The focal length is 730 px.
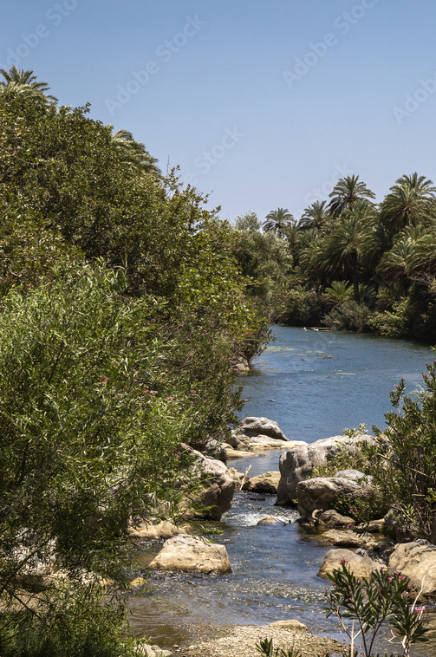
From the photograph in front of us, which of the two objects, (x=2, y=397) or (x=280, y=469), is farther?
(x=280, y=469)

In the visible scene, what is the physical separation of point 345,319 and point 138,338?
73.0m

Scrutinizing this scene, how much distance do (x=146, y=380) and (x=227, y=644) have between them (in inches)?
140

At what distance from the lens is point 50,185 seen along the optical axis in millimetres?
20036

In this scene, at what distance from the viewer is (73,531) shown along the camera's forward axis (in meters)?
6.18

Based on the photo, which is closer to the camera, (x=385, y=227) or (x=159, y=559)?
(x=159, y=559)

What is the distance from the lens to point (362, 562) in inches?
456

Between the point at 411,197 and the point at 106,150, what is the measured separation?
59711 mm

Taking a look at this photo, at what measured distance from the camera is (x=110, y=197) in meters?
21.1

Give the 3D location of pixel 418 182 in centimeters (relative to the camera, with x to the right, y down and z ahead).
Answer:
(2153, -1568, 7840)

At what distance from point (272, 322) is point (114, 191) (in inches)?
2339

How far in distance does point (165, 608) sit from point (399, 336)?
6261 centimetres

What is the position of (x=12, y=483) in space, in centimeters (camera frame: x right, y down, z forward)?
(-171, 129, 607)

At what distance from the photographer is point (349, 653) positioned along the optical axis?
440 centimetres

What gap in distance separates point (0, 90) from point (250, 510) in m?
13.6

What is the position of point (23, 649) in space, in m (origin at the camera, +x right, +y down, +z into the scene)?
(-1.83, 3.03, 6.81)

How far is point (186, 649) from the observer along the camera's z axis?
8.55 metres

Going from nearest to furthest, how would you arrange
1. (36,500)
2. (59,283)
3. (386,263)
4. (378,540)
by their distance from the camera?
(36,500) → (59,283) → (378,540) → (386,263)

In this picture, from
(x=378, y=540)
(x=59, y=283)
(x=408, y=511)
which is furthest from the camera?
(x=378, y=540)

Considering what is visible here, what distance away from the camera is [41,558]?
20.5ft

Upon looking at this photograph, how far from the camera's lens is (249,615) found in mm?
10199

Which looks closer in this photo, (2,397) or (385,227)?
(2,397)

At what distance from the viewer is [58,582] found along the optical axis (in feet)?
22.4
